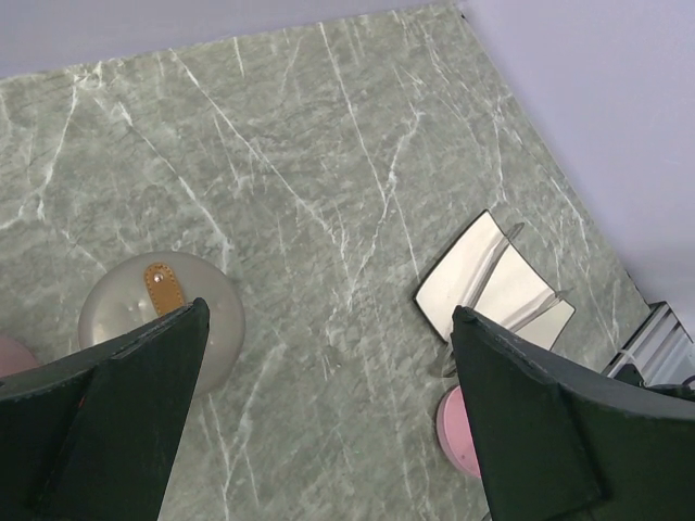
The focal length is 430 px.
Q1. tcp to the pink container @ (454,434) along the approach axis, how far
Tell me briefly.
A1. About 8.8 centimeters.

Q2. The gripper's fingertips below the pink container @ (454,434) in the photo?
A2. No.

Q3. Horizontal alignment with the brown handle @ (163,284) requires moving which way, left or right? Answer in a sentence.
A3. The answer is left.

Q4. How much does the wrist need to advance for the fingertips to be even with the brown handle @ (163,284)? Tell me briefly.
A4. Estimated 8.7 centimeters.

